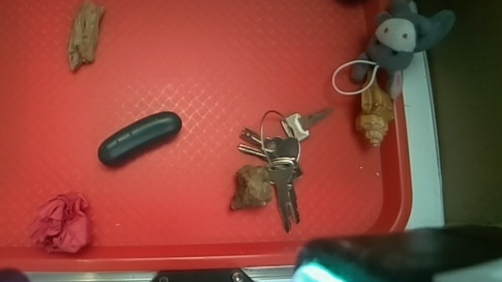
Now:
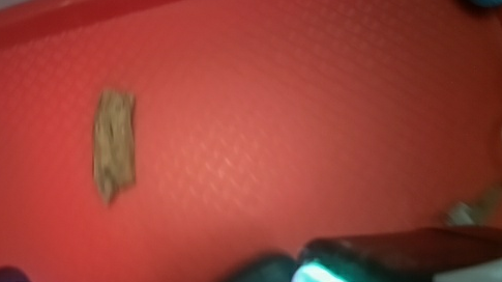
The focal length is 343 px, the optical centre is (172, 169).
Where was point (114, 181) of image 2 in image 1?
[80, 56]
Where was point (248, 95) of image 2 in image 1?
[178, 23]
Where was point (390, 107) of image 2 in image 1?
[266, 48]
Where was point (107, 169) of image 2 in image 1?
[77, 47]
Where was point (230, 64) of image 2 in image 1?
[170, 2]
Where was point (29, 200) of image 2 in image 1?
[20, 62]
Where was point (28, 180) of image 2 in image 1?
[22, 50]
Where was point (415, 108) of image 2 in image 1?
[282, 52]
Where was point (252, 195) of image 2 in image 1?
[166, 84]
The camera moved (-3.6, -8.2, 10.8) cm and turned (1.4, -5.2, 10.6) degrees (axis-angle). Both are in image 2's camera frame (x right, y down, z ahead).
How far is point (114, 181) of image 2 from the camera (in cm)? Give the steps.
Same point in image 1: (80, 56)
Lens distortion: small
With the camera's turn undone = (80, 56) rotated by (-1.4, 5.2, -10.6) degrees = (95, 83)
Disparity in y = 83 - 181 = -98 px
Pixels from centre = 83 - 169 = -86 px
Depth = (focal length * move down - pixels from centre * move ahead) / disparity = (343 * (-8.2) - (-86) * 10.8) / (-98) = (-2812.6 - (-928.8)) / (-98) = -1883.8 / (-98) = 19.2 cm
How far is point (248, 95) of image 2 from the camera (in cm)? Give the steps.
Same point in image 1: (178, 23)
Lens distortion: small
With the camera's turn undone = (178, 23) rotated by (-1.4, 5.2, -10.6) degrees = (183, 31)
Disparity in x = 183 - 248 = -65 px
Pixels from centre = 183 - 172 = 11 px
Depth = (focal length * move right - pixels from centre * move ahead) / disparity = (343 * (-3.6) - 11 * 10.8) / (-65) = (-1234.8 - 118.8) / (-65) = -1353.6 / (-65) = 20.8 cm
